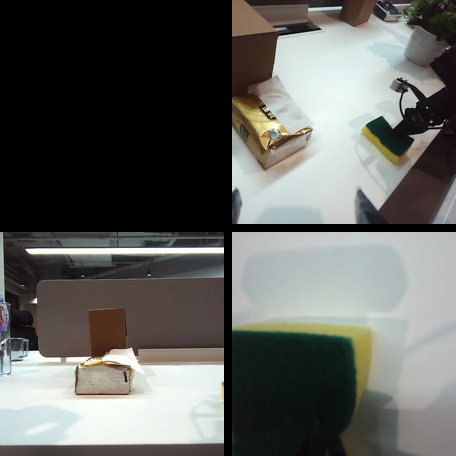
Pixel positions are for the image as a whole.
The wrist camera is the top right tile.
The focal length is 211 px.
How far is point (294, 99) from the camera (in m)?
0.520
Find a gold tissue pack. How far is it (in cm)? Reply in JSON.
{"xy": [269, 135], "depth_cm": 35.1}
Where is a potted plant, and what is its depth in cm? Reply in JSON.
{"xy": [431, 28], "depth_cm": 77.3}
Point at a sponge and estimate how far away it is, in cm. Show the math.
Pixel: (387, 138)
Endpoints: (368, 122), (405, 153)
Span in the image = √((405 - 368)² + (153 - 122)²) = 48 px
Actual span ≈ 10.4 cm
Depth = focal length · actual span / span in the image = 211 · 10.4 / 48 = 45.7 cm
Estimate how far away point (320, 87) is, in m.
0.588
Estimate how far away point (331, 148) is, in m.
0.447
